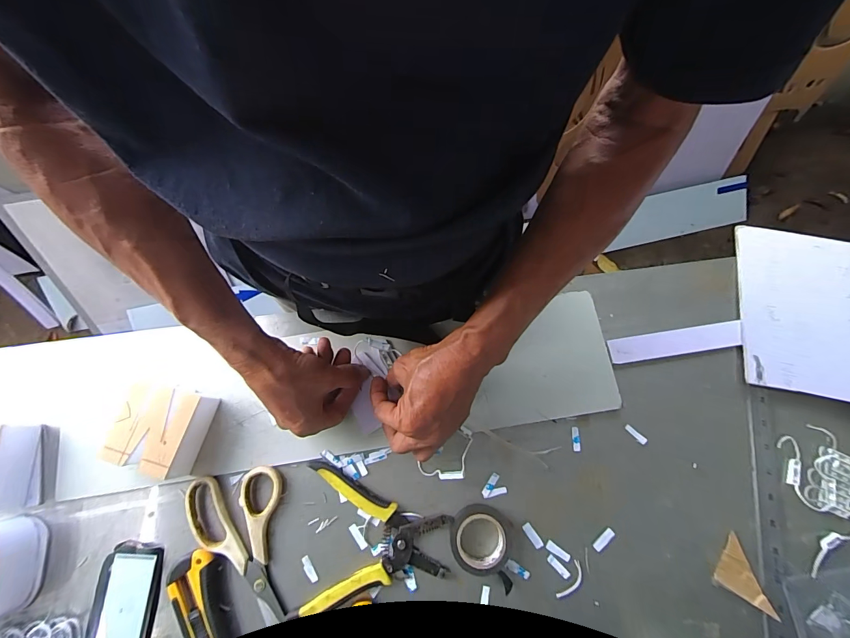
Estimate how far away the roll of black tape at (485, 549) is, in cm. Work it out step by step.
Opposite edges: (498, 511), (505, 595)
Actual span ~ 8.4 cm
Span in pixels = sqrt((505 - 498)**2 + (595 - 511)**2) = 84 px
Focal length ~ 380 px
Depth = focal length * actual span / span in pixels = 380 * 8.4 / 84 = 38.0 cm
